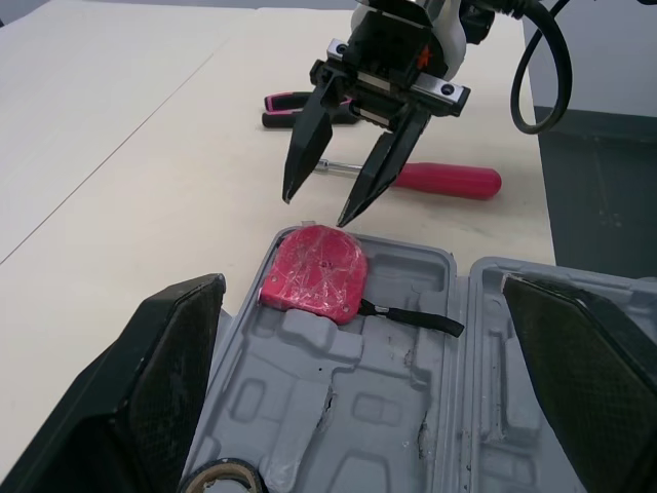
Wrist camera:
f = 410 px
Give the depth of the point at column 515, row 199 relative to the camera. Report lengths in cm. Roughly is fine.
Approximately 31 cm
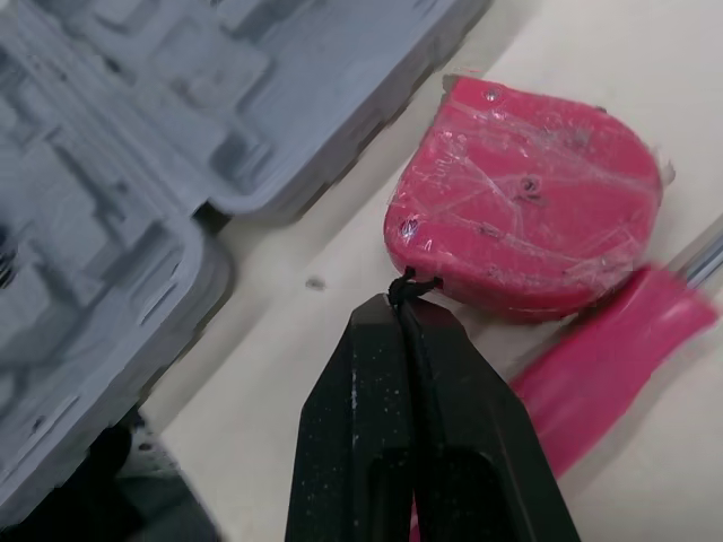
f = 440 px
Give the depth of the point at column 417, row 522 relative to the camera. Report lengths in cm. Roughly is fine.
Approximately 6 cm
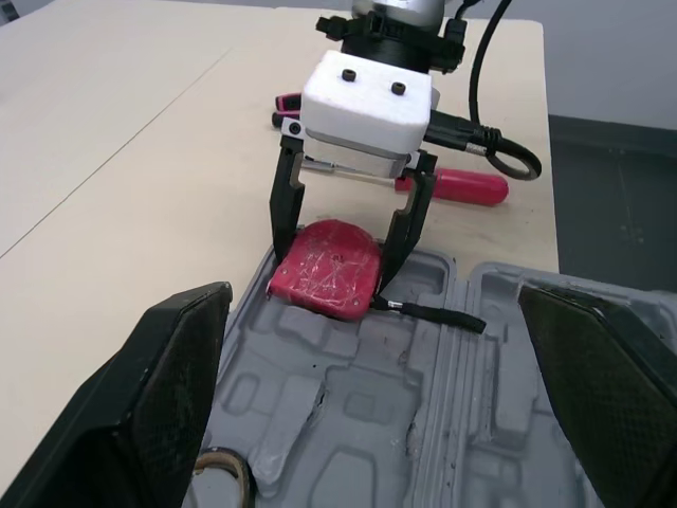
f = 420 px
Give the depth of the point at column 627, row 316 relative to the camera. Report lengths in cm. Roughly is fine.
Approximately 7 cm
